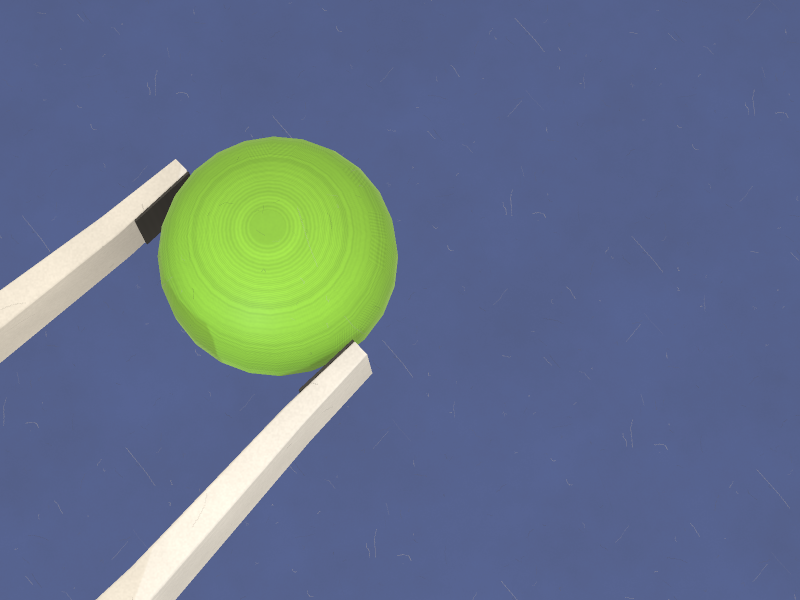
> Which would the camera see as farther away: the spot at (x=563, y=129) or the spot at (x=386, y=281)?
spot at (x=563, y=129)
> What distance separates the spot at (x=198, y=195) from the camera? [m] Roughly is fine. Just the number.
0.8
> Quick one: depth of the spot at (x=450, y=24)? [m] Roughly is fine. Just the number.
1.8
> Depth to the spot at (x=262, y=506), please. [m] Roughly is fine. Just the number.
1.7
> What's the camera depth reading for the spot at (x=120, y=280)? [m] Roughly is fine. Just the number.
1.7
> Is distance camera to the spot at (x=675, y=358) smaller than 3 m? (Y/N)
Y
